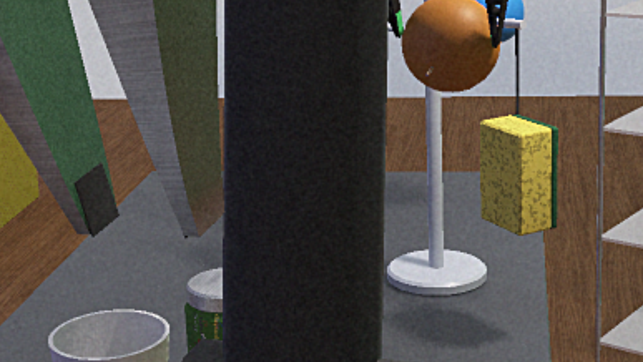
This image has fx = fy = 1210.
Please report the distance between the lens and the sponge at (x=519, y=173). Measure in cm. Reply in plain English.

In camera coordinates, the sponge at (x=519, y=173) has a depth of 103.3 centimeters.

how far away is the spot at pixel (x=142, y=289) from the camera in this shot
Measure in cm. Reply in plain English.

Relative to the camera, the spot at pixel (x=142, y=289) sits at a depth of 125.9 centimeters.

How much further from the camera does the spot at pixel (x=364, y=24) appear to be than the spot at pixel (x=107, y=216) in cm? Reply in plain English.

The depth offset of the spot at pixel (x=364, y=24) relative to the spot at pixel (x=107, y=216) is 16.9 centimeters.

